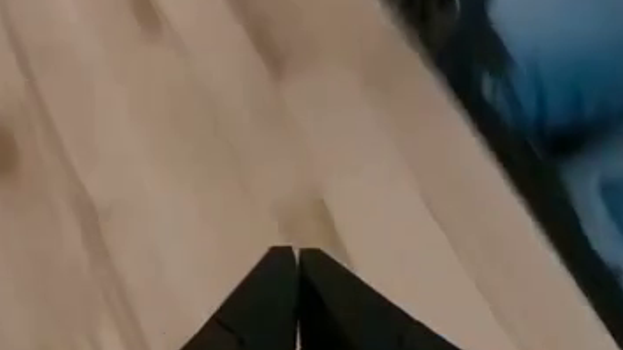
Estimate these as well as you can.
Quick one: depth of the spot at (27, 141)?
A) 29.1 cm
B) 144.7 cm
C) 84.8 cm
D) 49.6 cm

A

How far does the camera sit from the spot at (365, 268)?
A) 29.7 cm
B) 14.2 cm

A

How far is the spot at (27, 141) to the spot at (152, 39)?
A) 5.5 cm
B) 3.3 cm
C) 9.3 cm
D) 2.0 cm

C

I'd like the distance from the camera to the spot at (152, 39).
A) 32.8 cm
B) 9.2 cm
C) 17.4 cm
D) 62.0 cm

A

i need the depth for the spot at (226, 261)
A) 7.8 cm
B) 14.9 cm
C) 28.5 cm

C

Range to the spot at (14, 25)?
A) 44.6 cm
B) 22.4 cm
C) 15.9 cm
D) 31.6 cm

D

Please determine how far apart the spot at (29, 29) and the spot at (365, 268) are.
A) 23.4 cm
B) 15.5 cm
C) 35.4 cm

A

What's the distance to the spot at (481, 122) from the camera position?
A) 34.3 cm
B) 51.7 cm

A

